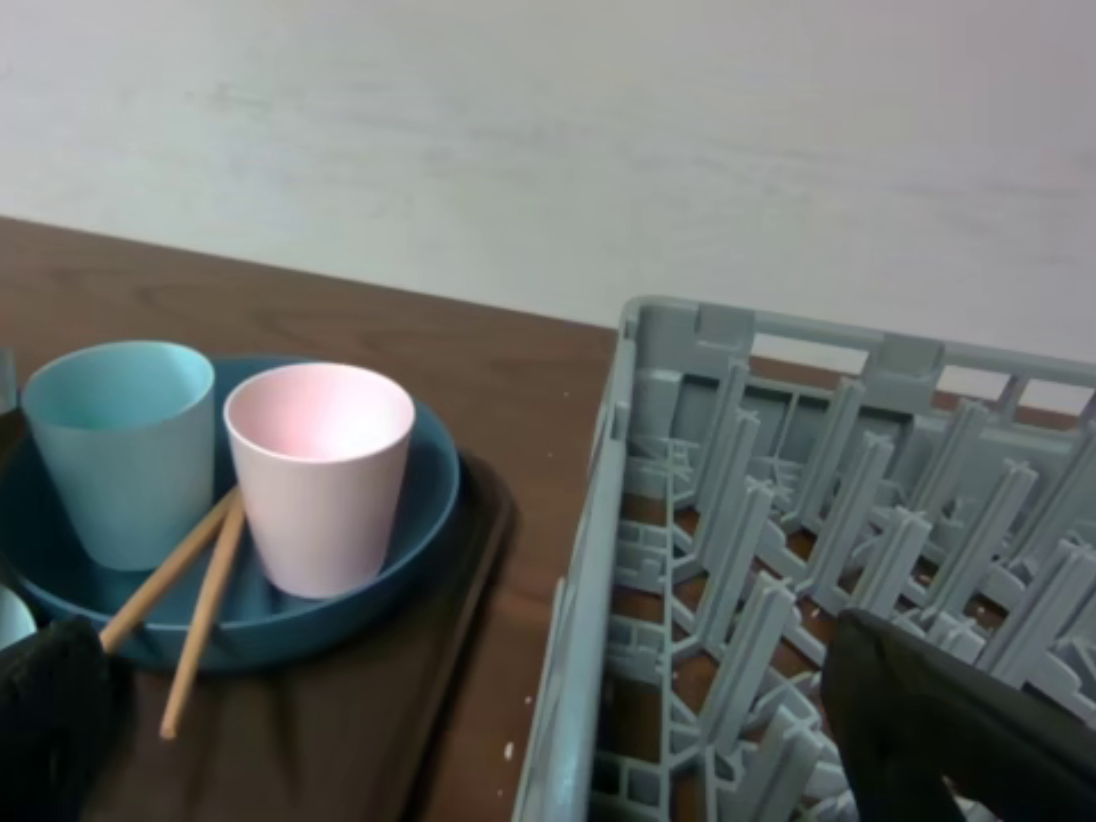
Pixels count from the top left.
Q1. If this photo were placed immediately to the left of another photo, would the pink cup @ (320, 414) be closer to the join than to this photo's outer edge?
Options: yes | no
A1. no

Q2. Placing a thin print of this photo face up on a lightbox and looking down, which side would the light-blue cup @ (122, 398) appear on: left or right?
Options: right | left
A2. left

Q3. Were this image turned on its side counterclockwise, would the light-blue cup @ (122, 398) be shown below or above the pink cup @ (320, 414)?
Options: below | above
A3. below

